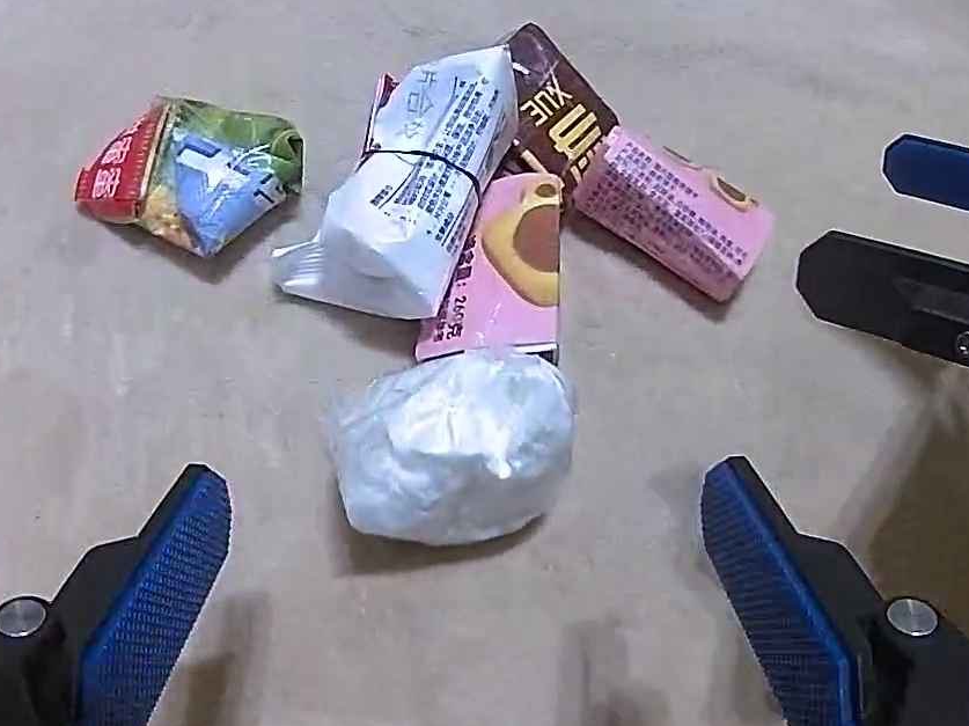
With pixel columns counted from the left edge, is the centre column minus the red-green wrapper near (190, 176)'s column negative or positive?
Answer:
positive
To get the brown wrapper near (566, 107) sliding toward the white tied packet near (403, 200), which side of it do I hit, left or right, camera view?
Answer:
right
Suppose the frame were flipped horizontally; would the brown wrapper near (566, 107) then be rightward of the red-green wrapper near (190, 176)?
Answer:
no
